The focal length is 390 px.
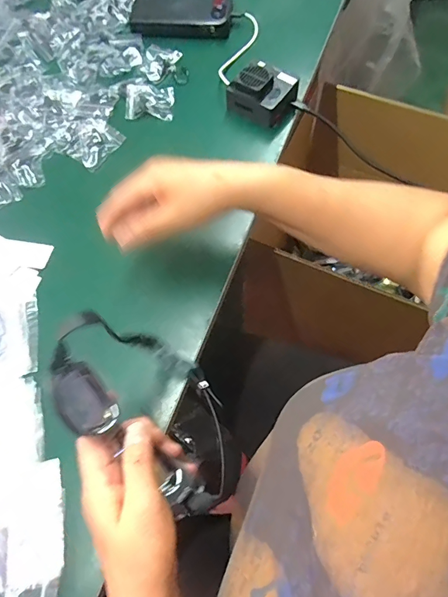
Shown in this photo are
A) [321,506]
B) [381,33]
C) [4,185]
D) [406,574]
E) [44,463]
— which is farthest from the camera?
[381,33]

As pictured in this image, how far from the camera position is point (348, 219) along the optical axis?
377mm

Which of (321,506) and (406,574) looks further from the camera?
(321,506)

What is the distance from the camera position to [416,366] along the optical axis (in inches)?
8.98

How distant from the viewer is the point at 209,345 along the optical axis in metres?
0.648

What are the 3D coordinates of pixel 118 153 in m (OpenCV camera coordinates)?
(-0.144, -0.198, 0.542)

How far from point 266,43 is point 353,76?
0.254m

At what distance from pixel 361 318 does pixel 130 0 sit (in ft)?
2.087

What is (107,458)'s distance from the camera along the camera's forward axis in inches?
12.10

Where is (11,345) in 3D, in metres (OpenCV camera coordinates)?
(-0.231, 0.052, 0.431)

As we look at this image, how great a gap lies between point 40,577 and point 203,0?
781 millimetres

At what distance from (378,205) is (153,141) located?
13.21 inches

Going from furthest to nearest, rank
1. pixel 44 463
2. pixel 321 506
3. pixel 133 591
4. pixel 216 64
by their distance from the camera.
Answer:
pixel 216 64, pixel 44 463, pixel 133 591, pixel 321 506

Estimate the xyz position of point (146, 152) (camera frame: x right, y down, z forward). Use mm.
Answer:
(-107, -202, 548)

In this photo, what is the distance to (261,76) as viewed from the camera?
1.708 ft

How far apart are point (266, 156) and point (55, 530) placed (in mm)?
492

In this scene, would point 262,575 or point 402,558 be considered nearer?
point 402,558

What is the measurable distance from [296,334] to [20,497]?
1.436ft

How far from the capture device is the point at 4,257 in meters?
0.487

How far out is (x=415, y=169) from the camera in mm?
794

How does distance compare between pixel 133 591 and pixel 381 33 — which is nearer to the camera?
pixel 133 591

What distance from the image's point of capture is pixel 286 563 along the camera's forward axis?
0.806 feet

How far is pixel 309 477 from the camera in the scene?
0.839ft
